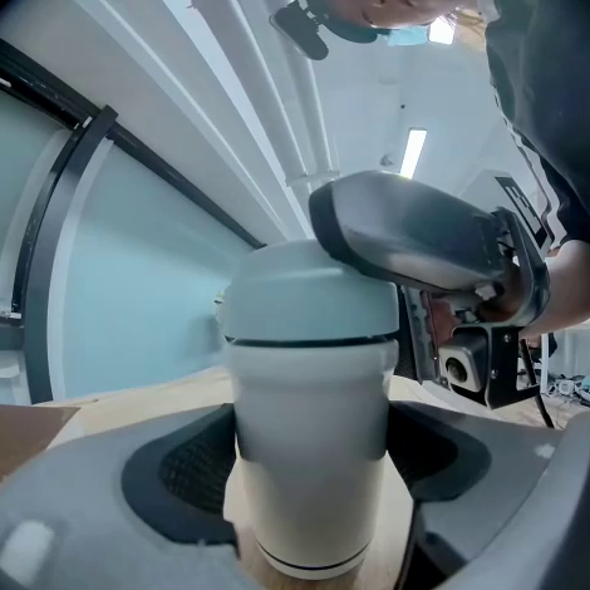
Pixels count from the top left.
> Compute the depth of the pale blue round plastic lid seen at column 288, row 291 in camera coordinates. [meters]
I'd say 0.056 meters.
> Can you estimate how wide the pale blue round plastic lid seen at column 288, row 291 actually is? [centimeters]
The pale blue round plastic lid seen at column 288, row 291: about 3.1 centimeters.
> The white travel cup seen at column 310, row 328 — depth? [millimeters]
56 millimeters, roughly.
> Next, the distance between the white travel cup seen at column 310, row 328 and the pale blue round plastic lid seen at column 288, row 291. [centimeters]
Estimated: 1.3 centimeters.
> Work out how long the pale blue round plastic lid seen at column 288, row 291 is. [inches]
It's 2.4 inches long.
